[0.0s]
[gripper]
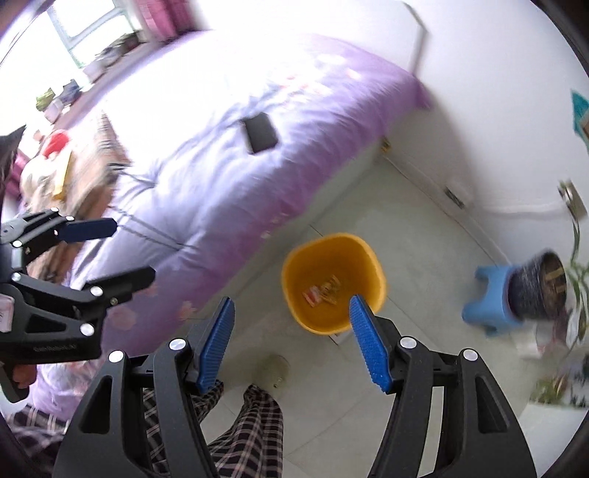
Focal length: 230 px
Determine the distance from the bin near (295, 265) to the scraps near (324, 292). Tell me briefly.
Approximately 0.185 m.
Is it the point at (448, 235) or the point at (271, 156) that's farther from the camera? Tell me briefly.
Looks like the point at (448, 235).
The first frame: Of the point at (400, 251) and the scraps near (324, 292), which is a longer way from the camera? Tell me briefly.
The point at (400, 251) sits farther back.
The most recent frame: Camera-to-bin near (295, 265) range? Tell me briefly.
About 0.557 m from the camera.
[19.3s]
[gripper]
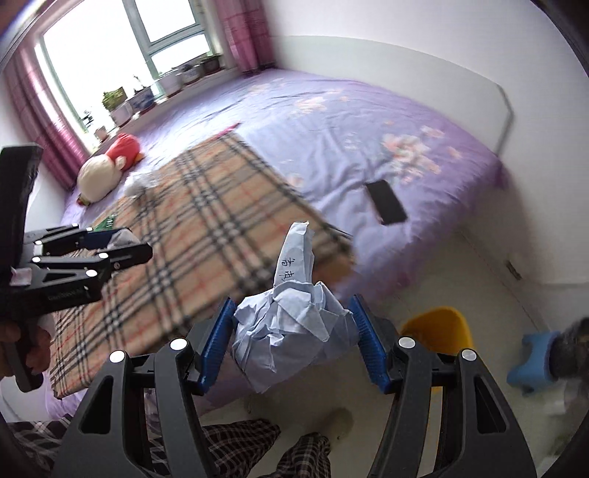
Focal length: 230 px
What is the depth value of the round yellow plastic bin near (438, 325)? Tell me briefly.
I'd say 0.544 m.
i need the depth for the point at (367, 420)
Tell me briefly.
Its depth is about 0.625 m.
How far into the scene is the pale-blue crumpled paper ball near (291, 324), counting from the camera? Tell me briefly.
I'd say 0.084 m.
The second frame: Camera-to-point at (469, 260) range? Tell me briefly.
The point at (469, 260) sits about 0.882 m away.
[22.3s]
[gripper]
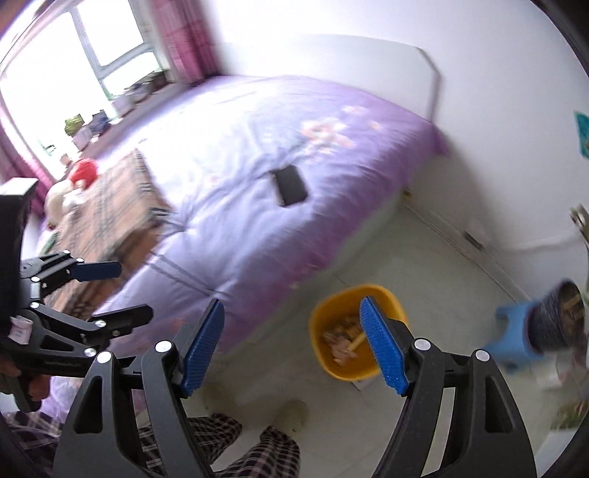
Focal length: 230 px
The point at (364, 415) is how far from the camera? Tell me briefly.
The point at (364, 415) sits about 0.617 m away.
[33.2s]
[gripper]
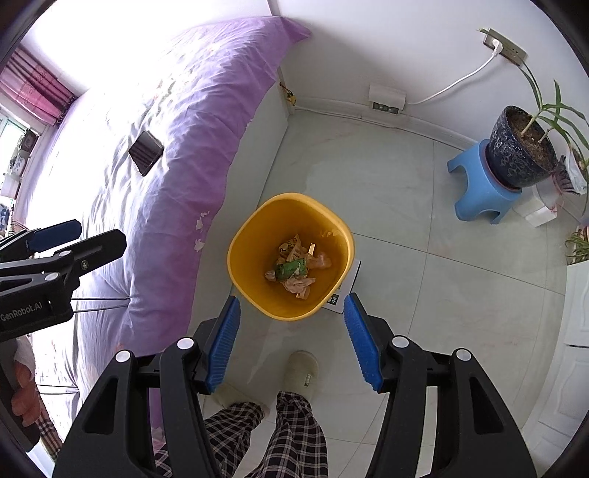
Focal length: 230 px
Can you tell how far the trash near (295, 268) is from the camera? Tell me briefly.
That's 0.549 m.
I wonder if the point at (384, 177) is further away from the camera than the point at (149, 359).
Yes
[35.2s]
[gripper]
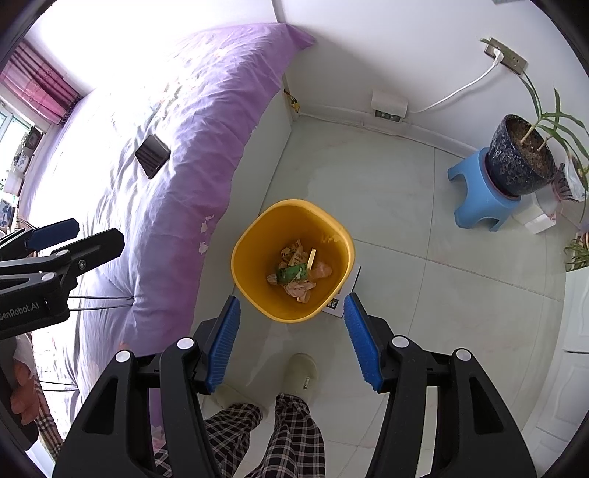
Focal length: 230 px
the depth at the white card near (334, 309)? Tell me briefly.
The white card near (334, 309) sits about 0.607 m away.
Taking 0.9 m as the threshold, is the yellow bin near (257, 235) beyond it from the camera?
No
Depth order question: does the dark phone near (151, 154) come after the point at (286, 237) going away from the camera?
No
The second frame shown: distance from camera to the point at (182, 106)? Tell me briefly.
Somewhere near 1.430 m.
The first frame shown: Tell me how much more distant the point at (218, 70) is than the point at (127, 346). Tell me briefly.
By about 0.309 m.
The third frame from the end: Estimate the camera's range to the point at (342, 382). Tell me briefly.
Around 0.706 m.
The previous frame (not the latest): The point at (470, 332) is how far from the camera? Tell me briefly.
It's roughly 0.614 m from the lens.
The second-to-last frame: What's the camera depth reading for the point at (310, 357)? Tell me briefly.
It's roughly 0.682 m from the lens.
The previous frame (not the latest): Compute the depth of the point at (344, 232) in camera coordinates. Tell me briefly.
I'd estimate 0.395 m.
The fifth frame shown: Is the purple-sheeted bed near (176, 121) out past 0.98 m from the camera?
No
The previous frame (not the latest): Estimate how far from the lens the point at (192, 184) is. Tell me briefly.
Somewhere near 0.405 m.
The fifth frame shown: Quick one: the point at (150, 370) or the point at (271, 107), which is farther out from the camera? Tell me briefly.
The more distant is the point at (271, 107).
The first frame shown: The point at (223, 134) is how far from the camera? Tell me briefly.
Close to 0.536 m.
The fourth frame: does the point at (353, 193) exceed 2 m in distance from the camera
No
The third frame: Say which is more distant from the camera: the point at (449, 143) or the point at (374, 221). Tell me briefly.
It's the point at (374, 221).
